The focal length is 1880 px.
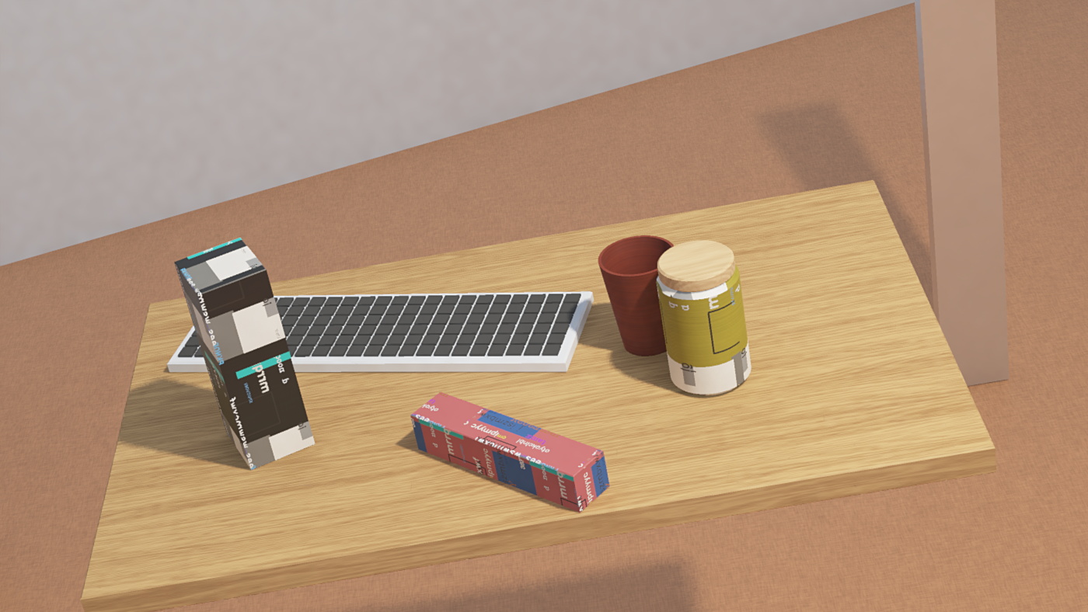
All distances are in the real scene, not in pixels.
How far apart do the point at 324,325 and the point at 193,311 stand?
240 millimetres

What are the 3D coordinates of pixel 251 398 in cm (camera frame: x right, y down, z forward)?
(-27.6, 8.7, 177.0)

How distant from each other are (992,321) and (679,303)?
166.1 centimetres

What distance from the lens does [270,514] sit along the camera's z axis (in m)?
1.739

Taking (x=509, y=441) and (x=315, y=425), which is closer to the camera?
(x=509, y=441)

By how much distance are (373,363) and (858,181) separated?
7.530ft

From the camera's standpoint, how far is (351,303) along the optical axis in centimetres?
200.8

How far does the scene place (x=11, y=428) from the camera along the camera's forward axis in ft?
12.229

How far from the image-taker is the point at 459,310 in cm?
196.0

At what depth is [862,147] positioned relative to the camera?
13.584ft

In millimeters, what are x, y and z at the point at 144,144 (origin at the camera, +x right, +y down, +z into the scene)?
(-913, -371, 4296)

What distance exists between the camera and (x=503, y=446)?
5.573 feet

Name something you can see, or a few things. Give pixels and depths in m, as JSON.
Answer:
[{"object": "keyboard", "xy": [423, 332], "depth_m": 1.934}]

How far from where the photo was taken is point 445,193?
4275 millimetres

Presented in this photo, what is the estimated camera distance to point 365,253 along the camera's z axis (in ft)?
13.446

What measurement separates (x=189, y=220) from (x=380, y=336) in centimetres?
252.7

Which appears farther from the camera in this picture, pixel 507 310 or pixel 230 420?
pixel 507 310

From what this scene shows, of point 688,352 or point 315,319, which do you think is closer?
point 688,352
